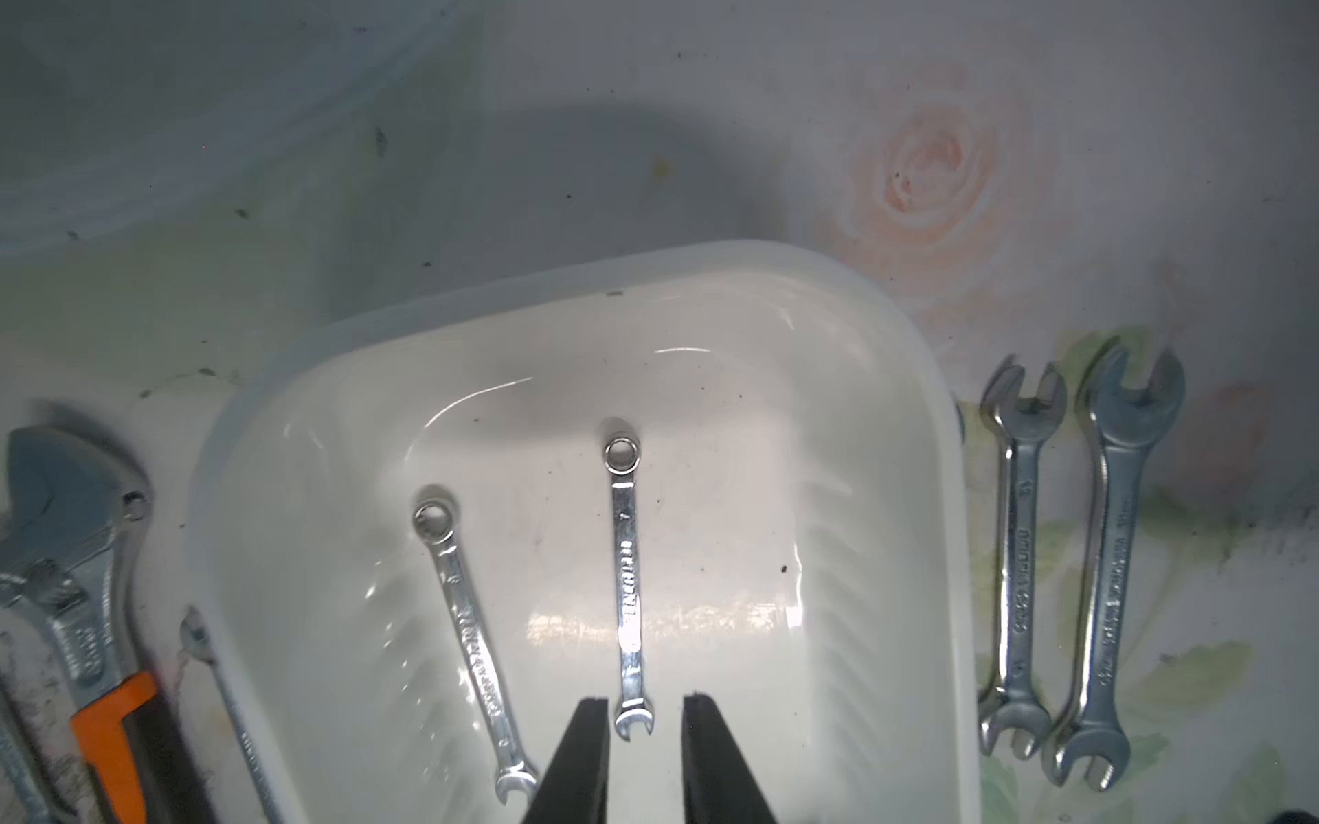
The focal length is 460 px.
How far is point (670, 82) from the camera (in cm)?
13.9
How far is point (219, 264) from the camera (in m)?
0.142
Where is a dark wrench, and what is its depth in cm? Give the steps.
Location: (1129, 419)
Opposite edges: (1075, 763), (1131, 390)
Apparent size = sqrt((1131 - 1075)**2 + (763 - 390)**2) = 377 px
Actual size ~ 14.7 cm
Depth = focal length * actual size / apparent size = 460 * 14.7 / 377 = 17.9 cm
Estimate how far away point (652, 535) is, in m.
0.165
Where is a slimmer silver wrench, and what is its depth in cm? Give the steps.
Location: (433, 519)
Opposite edges: (430, 499), (519, 790)
Apparent size = sqrt((519 - 430)**2 + (790 - 499)**2) = 304 px
Actual size ~ 11.3 cm
Depth = focal length * actual size / apparent size = 460 * 11.3 / 304 = 17.1 cm
